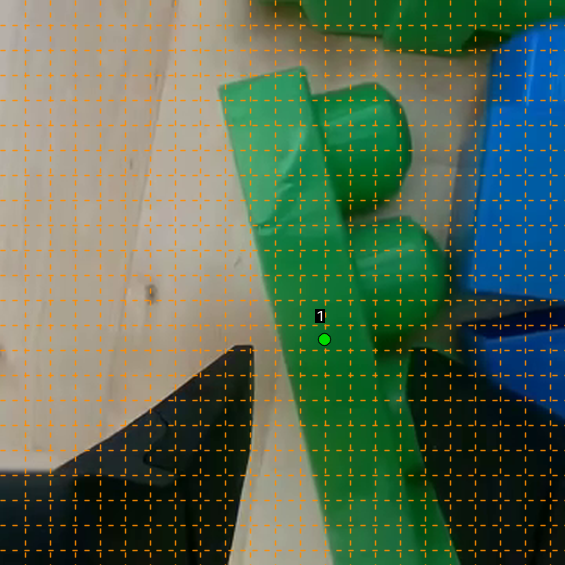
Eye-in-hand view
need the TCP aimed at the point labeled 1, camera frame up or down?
Up.
